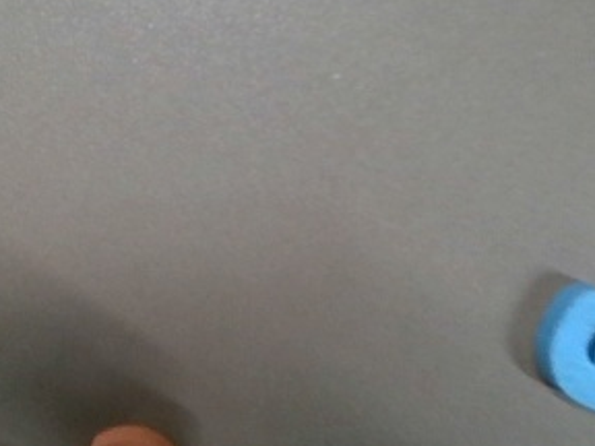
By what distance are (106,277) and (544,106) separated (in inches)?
3.76

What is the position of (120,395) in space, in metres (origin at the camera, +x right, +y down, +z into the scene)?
(-0.037, 0.037, 0.166)

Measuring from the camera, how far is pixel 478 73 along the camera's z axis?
0.168m

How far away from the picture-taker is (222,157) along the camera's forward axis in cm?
16.3

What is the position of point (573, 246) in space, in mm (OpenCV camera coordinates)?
(55, 5, 175)

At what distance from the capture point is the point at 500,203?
0.565 ft

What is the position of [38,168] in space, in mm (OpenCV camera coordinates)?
(-53, -11, 158)

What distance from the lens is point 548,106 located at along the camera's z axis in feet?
0.562

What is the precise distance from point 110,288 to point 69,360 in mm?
18

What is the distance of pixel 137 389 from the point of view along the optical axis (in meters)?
0.166

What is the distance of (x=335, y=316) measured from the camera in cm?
17.0

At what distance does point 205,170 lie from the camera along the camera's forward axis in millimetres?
163

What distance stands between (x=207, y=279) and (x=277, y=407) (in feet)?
0.103

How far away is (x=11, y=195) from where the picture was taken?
0.518 ft

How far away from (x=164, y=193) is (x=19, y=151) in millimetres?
31

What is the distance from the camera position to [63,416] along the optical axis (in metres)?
0.165

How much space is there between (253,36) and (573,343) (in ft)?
0.290

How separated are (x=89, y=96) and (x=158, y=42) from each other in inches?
0.69
